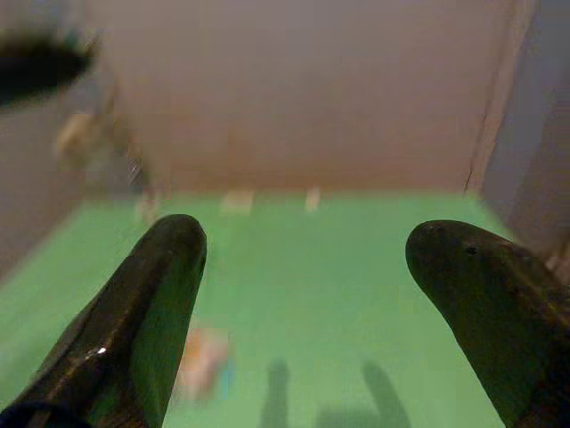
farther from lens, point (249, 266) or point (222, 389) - Point (249, 266).
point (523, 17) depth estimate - 67 centimetres.
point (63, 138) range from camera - 88 centimetres.
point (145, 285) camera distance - 7 centimetres.
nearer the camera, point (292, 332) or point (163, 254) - Point (163, 254).
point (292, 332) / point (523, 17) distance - 73 centimetres.
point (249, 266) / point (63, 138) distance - 71 centimetres.
